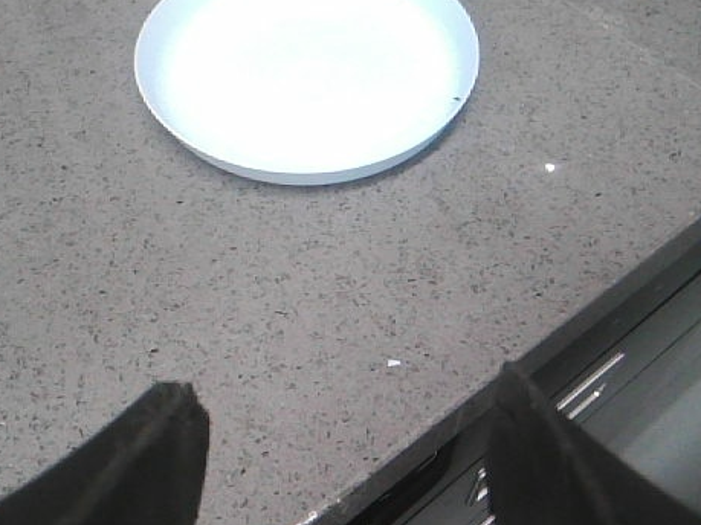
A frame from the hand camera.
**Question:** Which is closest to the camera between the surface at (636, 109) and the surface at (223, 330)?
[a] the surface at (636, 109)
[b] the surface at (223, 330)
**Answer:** b

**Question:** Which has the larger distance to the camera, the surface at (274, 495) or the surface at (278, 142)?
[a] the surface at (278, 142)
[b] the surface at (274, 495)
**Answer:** a

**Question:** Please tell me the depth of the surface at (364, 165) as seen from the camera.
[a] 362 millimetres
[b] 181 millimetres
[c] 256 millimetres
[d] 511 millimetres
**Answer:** a

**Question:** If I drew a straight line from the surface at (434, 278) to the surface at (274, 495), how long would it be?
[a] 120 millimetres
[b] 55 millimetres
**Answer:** a

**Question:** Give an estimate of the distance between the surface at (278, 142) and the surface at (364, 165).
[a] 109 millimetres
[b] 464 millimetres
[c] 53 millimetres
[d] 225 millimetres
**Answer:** c

